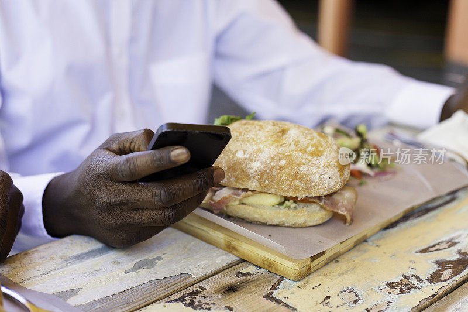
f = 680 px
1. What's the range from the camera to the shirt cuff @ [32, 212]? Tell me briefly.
In this image, the depth of the shirt cuff @ [32, 212] is roughly 72.8 centimeters.
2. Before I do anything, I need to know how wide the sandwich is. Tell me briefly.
Edge to edge, the sandwich spans 10.7 centimeters.
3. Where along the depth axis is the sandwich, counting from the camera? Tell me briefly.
The sandwich appears at a camera distance of 69.3 centimeters.
